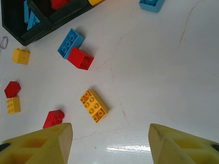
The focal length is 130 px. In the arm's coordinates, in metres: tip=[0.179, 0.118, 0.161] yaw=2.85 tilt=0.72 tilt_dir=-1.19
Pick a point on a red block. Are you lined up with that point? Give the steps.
Red block: at (12, 89)
Going straight down, the gripper lands at: (153, 107)
Gap right in the image ≈ -0.413 m
Gap up in the image ≈ 0.034 m
Image right, in the arm's axes = (cos(yaw), sin(yaw)) = (cos(2.85), sin(2.85)) = (-0.958, 0.287)
Image up, in the arm's axes = (-sin(yaw), cos(yaw)) = (-0.287, -0.958)
Move = gap right × image right + gap up × image up = -0.413 × (-0.958, 0.287) + 0.034 × (-0.287, -0.958) = (0.386, -0.151) m
New position = tip + move = (0.179, 0.118) + (0.386, -0.151) = (0.565, -0.033) m
Distance to move = √(0.386² + (-0.151)²) = 0.414 m
Lined up (within 0.02 m)? 0.414 ≥ 0.02, so no
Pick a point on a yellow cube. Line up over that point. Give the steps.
Yellow cube: at (20, 56)
Going straight down, the gripper lands at: (153, 107)
Gap right in the image ≈ -0.367 m
Gap up in the image ≈ 0.132 m
Image right, in the arm's axes = (cos(yaw), sin(yaw)) = (cos(2.85), sin(2.85)) = (-0.958, 0.287)
Image up, in the arm's axes = (-sin(yaw), cos(yaw)) = (-0.287, -0.958)
Move = gap right × image right + gap up × image up = -0.367 × (-0.958, 0.287) + 0.132 × (-0.287, -0.958) = (0.314, -0.232) m
New position = tip + move = (0.179, 0.118) + (0.314, -0.232) = (0.493, -0.114) m
Distance to move = √(0.314² + (-0.232)²) = 0.390 m
Lined up before moving (within 0.02 m)? 0.390 ≥ 0.02, so no
